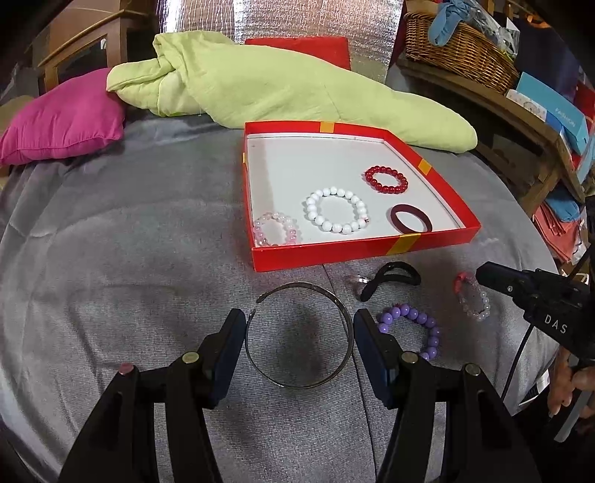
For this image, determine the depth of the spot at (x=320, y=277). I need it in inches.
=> 7.4 in or so.
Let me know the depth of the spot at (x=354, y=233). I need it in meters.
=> Estimated at 0.220 m.
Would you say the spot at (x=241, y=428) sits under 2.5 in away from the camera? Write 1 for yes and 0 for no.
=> 0
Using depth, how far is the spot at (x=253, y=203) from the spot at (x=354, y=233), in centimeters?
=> Straight line: 10.9 cm.
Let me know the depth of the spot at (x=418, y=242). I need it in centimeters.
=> Approximately 19.9 cm.
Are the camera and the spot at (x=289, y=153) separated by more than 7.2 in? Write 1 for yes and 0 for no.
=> 1
